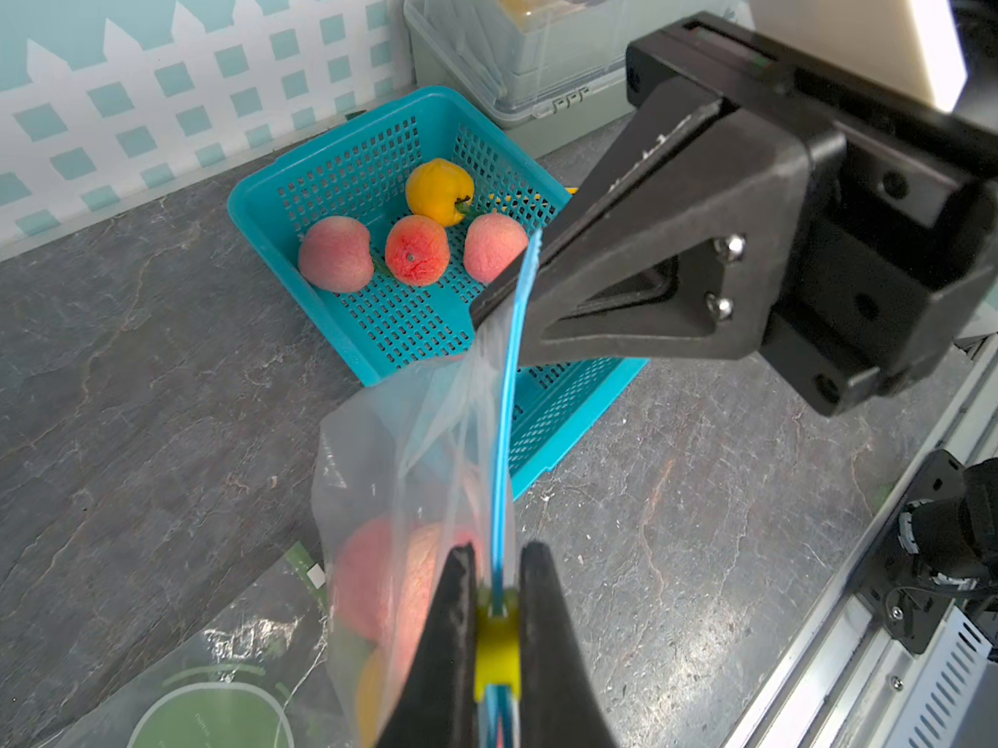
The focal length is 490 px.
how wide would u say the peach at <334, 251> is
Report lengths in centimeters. 6.8
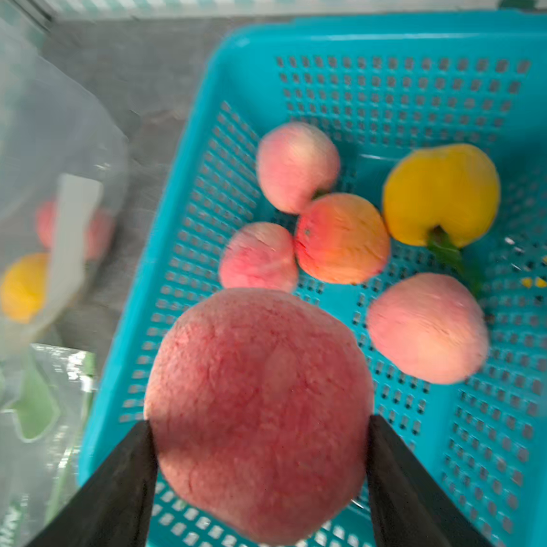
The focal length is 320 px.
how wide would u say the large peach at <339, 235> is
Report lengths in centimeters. 7.2
